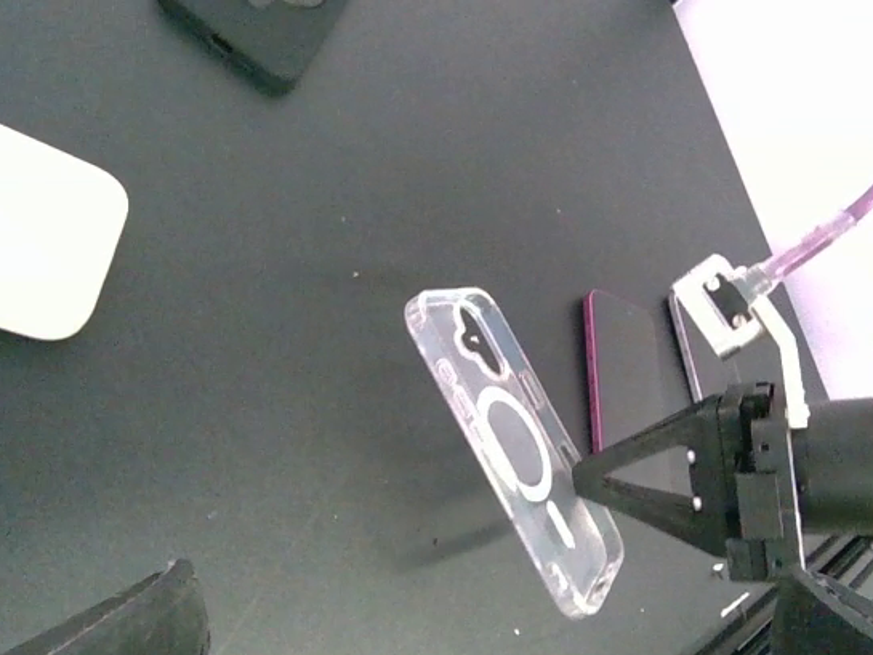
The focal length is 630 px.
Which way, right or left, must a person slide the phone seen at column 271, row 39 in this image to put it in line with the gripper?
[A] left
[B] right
B
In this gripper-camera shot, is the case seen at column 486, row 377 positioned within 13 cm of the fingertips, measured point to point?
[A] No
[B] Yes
A
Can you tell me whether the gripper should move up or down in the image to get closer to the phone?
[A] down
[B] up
B
